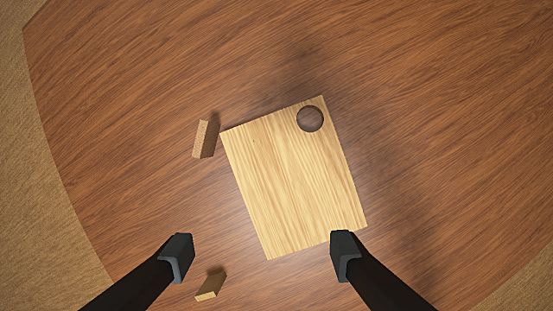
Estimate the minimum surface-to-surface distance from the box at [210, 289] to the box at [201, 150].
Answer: 202 mm.
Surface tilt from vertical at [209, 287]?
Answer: 0 degrees.
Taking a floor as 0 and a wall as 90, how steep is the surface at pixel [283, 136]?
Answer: 0 degrees.
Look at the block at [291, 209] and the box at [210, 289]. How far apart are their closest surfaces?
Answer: 89 mm.
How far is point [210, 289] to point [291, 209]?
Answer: 180 mm.
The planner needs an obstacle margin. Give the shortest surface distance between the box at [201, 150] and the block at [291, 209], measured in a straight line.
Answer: 10 mm.
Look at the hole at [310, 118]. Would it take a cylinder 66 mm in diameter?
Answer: No.
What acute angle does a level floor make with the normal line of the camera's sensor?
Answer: 85 degrees.
